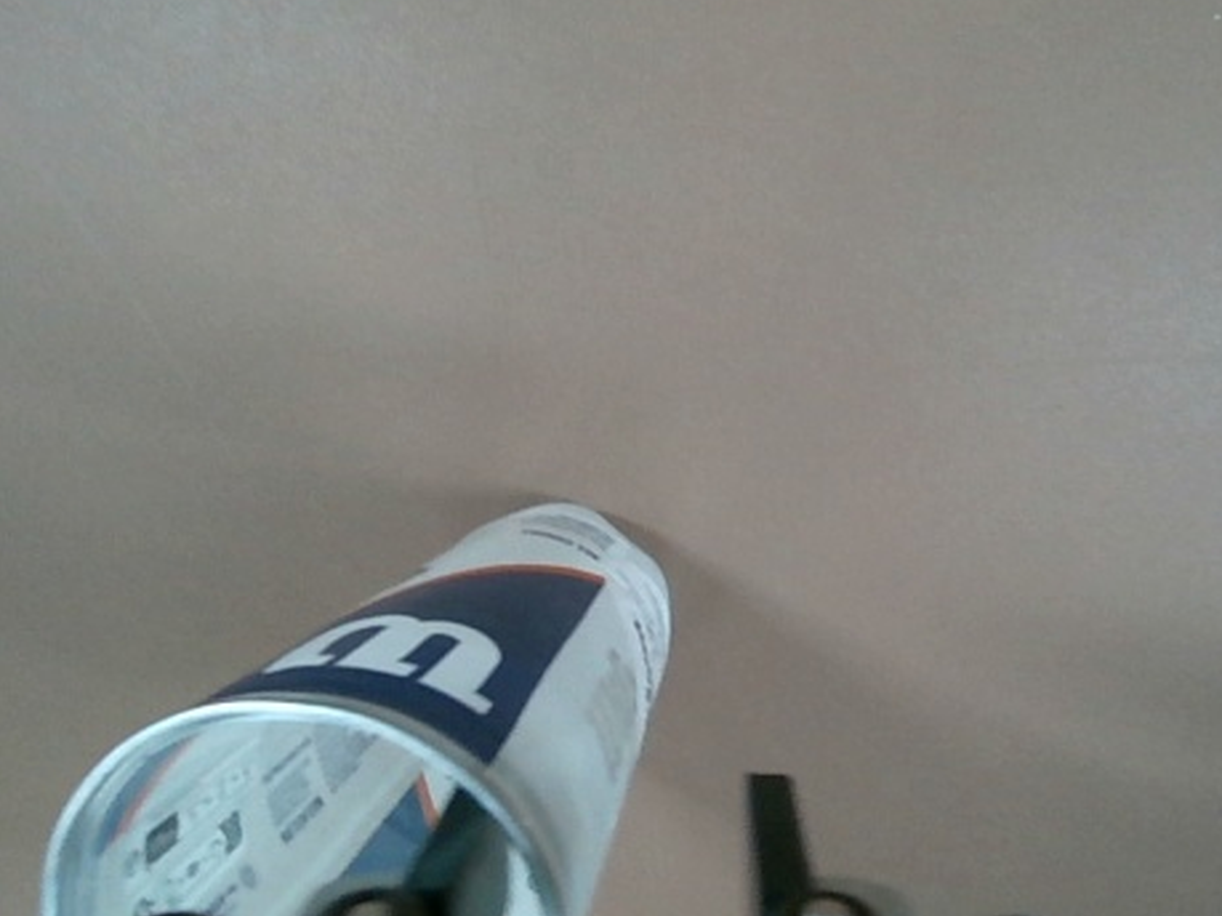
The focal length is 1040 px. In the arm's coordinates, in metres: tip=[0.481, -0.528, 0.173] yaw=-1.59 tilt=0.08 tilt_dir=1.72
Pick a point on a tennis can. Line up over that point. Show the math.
Tennis can: pixel (443, 661)
Going straight down, the gripper lands at: (700, 615)
Gap right in the image ≈ -0.029 m
Gap up in the image ≈ 0.033 m (measured parallel to the ground, though from here the point appears below the landing spot)
Image right, in the arm's axes = (cos(yaw), sin(yaw)) = (cos(-1.59), sin(-1.59)) = (-0.019, -1.000)
Image up, in the arm's axes = (-sin(yaw), cos(yaw)) = (1.000, -0.019)
Move = gap right · image right + gap up · image up = -0.029 · (-0.019, -1.000) + 0.033 · (1.000, -0.019) = (0.034, 0.028) m
New position = tip + move = (0.481, -0.528) + (0.034, 0.028) = (0.515, -0.500) m
Distance to move = √(0.034² + 0.028²) = 0.044 m
Lined up before moving (within 0.02 m)? 0.044 ≥ 0.02, so no
